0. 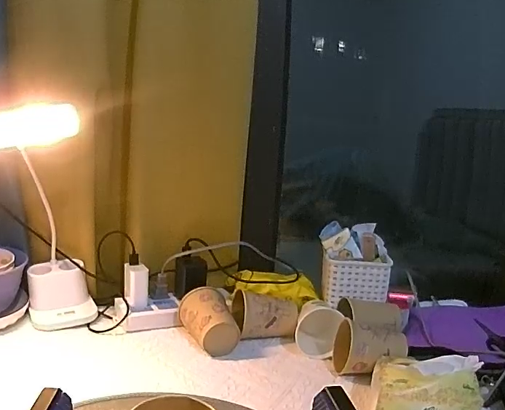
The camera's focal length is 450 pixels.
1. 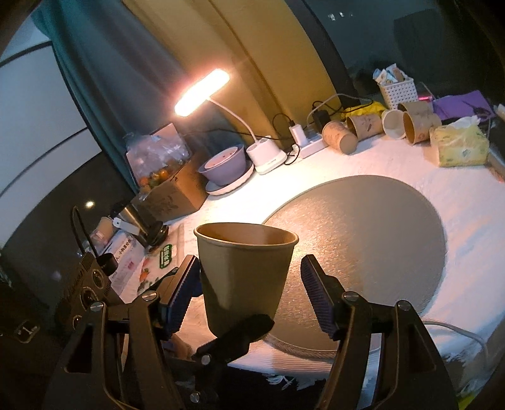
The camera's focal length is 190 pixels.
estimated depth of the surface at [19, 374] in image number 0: 17.6 in
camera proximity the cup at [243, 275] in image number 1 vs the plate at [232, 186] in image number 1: The cup
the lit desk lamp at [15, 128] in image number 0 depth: 18.3 in
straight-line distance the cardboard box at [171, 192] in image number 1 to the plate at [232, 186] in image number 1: 7.3 in
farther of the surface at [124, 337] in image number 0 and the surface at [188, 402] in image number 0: The surface at [124, 337] in image number 0
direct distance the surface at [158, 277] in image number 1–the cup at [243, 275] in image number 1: 15.2 in
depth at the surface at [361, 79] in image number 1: 17.5 in
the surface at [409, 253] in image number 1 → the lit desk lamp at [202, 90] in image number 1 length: 19.4 in
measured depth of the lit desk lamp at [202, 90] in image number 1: 15.2 in
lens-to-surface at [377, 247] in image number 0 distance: 26.2 in
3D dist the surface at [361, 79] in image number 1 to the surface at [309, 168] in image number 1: 14.8 in
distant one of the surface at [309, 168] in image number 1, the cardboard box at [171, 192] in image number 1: The cardboard box at [171, 192] in image number 1
